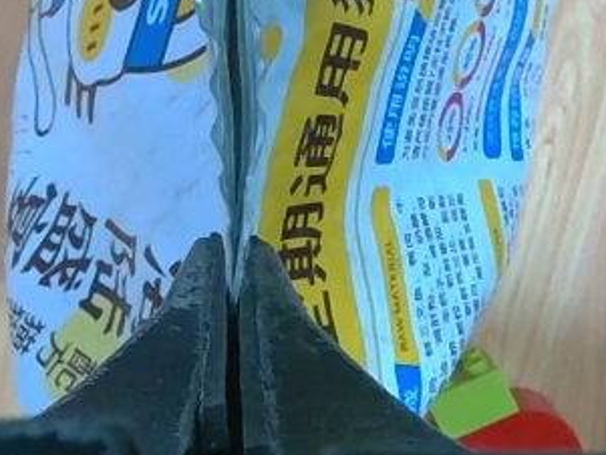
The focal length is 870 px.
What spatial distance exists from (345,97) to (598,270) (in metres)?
0.248

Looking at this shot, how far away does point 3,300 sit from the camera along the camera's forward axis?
1.312 ft

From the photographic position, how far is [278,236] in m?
0.160

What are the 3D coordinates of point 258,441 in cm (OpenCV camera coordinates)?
(-0.4, 1.7, 7.3)

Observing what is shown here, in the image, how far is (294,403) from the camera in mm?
84

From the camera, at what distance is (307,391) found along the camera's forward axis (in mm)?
87

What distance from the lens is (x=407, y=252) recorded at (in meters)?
0.201

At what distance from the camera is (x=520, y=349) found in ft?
1.276

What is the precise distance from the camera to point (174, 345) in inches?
3.84

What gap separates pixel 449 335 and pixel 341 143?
0.215ft

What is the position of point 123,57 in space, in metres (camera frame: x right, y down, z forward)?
(-0.039, -0.037, 0.185)

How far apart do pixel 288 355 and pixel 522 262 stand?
0.303 m

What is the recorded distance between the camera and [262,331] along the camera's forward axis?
10.4 centimetres

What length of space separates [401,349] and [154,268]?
6.0cm

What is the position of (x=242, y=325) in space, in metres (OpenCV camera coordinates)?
(-0.008, 0.012, 0.108)

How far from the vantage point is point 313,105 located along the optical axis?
161 mm
